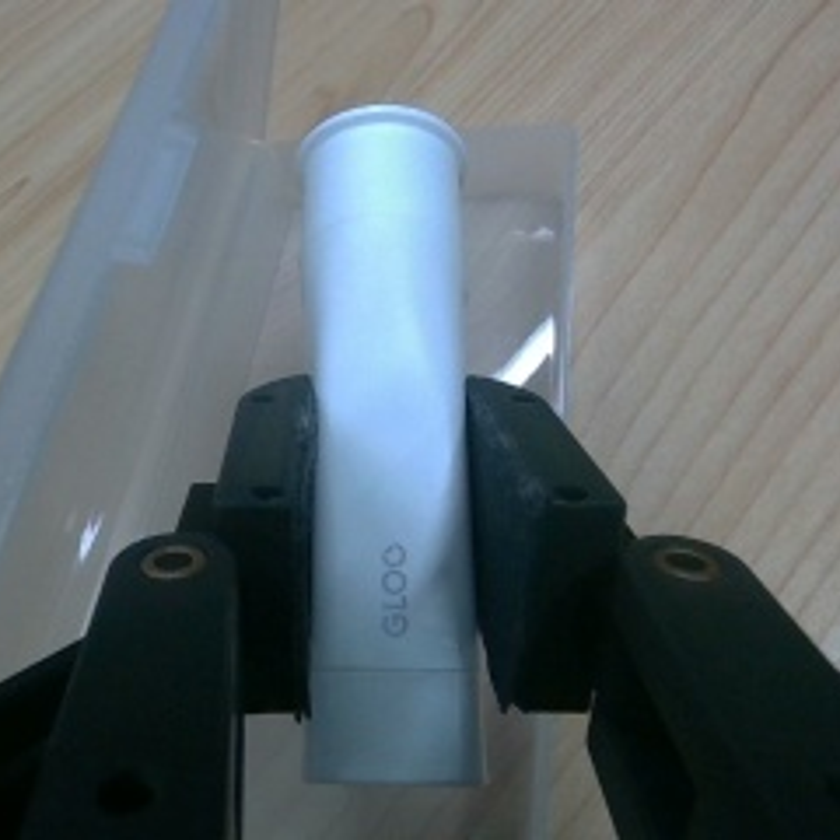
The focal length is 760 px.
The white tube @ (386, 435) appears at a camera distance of 0.088 m.
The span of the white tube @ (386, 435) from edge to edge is 0.017 m.
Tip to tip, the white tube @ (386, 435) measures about 0.081 m.
